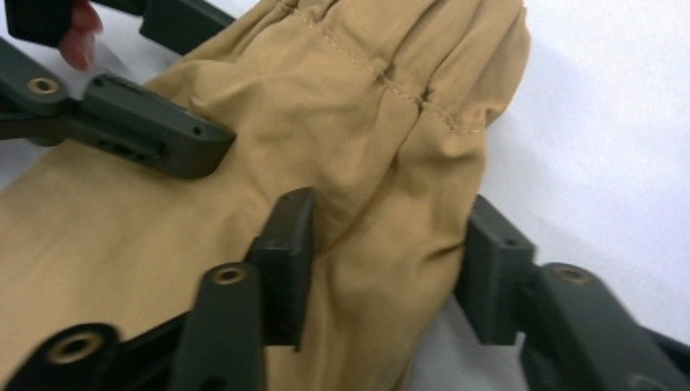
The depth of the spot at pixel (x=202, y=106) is 4.0 inches.
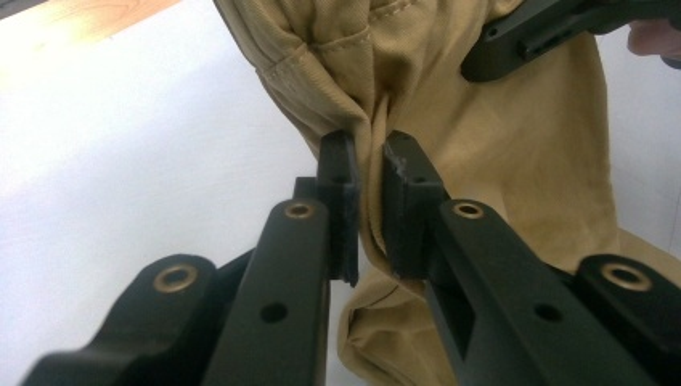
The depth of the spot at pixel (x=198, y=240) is 7.4 inches.
